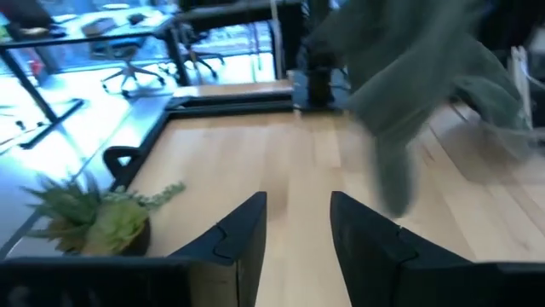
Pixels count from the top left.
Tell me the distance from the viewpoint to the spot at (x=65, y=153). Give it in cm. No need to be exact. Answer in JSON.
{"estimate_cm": 213}
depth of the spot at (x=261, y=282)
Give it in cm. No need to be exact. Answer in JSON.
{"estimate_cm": 34}
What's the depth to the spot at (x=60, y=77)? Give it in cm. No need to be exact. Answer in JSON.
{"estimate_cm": 340}
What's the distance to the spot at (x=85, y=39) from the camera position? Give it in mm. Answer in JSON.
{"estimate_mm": 1665}
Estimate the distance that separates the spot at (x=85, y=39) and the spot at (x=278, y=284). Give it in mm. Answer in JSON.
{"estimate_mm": 1966}
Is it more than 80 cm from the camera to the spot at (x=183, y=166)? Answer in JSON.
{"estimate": false}
